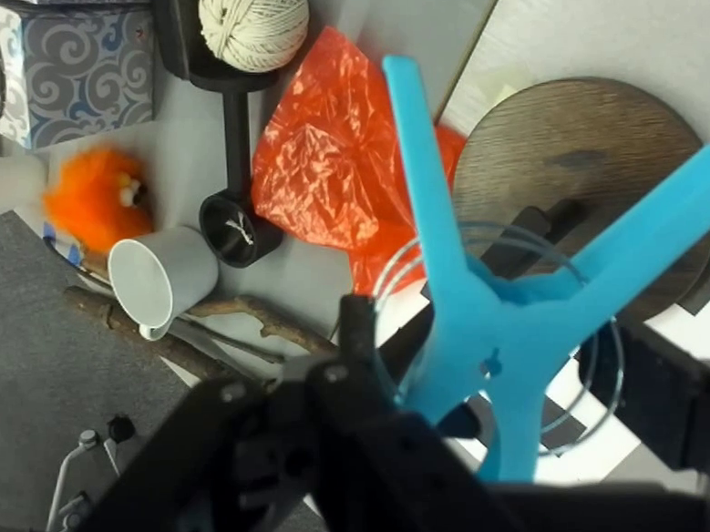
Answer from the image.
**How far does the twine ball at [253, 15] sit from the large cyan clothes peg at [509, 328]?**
About 388 mm

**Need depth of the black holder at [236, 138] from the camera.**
About 555 mm

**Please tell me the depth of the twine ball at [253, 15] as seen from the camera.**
About 473 mm

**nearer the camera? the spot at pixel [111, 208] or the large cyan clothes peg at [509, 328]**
The large cyan clothes peg at [509, 328]

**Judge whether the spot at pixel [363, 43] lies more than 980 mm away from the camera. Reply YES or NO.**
NO

